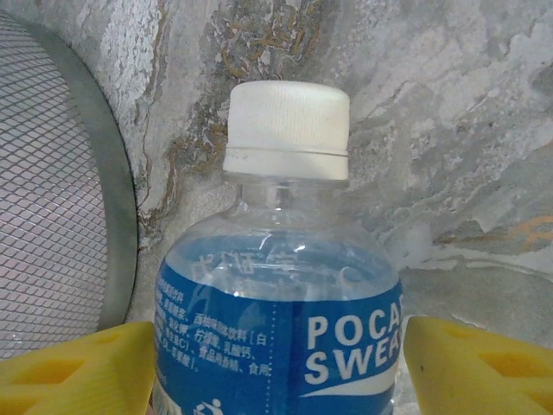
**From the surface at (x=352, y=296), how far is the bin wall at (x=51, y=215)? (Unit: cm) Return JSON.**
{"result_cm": 11.2}

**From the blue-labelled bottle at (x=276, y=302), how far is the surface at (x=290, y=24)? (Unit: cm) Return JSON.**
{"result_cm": 9.6}

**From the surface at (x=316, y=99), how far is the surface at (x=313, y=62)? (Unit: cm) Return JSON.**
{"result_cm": 4.5}

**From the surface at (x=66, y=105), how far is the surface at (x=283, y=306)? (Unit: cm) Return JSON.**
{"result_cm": 13.2}

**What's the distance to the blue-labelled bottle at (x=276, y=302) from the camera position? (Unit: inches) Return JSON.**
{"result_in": 2.4}

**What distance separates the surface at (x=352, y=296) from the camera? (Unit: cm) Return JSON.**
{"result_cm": 6.4}

